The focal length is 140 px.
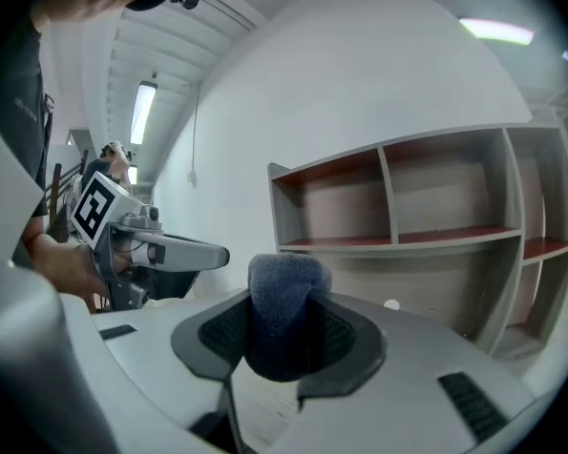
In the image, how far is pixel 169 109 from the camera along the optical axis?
1.412 m

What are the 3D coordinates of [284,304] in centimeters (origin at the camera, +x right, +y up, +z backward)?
(0.0, -5.2, -9.1)

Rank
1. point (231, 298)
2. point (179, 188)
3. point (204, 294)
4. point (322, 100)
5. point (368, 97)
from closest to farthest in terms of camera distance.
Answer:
point (231, 298), point (368, 97), point (322, 100), point (204, 294), point (179, 188)

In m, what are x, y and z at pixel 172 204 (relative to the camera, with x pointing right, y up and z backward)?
(-1.587, 0.304, -1.732)

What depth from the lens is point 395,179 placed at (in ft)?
1.112

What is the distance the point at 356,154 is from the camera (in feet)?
0.935

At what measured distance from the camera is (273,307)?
9.1cm

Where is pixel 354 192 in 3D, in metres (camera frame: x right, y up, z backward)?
(0.219, 0.107, -0.413)

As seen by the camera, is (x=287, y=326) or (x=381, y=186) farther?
(x=381, y=186)

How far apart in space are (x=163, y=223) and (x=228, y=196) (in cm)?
243.7

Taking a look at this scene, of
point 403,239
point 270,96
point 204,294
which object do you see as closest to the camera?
point 403,239

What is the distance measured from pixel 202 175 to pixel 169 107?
68.27 inches

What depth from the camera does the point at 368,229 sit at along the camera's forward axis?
1.304 feet

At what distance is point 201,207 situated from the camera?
1.070 meters

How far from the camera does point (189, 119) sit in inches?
51.23

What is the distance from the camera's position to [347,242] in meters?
0.355

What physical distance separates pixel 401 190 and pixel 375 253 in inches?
7.70

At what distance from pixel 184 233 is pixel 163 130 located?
2113 millimetres

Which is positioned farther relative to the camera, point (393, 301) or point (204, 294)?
point (204, 294)

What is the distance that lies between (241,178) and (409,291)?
2.804 feet

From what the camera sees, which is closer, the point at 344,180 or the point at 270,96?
the point at 344,180

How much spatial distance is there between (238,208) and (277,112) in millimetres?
532

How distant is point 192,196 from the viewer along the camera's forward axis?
3.928 feet
